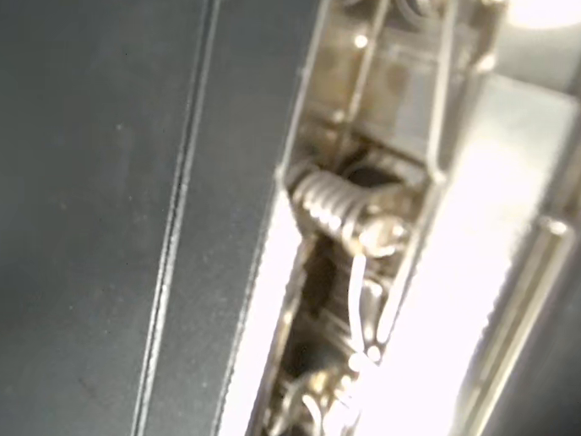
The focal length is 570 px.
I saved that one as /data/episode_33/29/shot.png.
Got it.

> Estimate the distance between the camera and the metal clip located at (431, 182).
6.4 centimeters
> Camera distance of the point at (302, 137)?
7.2 centimeters
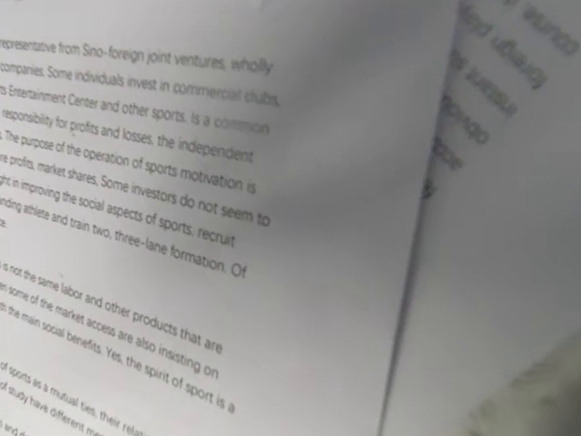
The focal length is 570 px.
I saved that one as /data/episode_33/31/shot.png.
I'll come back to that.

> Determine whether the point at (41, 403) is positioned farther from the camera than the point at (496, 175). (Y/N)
Y
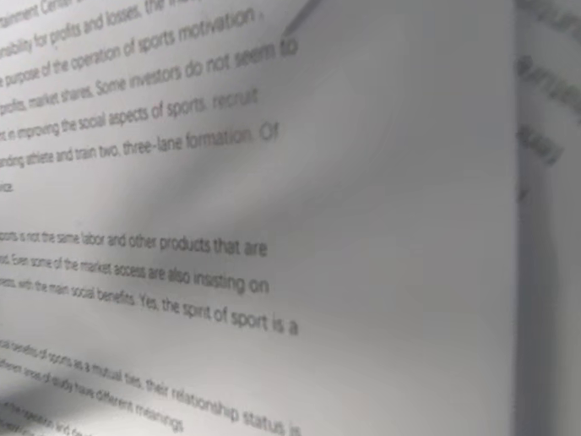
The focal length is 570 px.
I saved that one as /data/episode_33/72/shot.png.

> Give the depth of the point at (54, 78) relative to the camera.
13.0 centimeters
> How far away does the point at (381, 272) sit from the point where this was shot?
10.1 centimeters
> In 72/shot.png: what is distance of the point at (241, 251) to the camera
11.3 centimeters
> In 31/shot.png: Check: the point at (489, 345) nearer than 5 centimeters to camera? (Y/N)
N
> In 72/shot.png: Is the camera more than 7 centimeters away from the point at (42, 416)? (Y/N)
Y
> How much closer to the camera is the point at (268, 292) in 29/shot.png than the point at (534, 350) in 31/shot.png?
3.7 centimeters
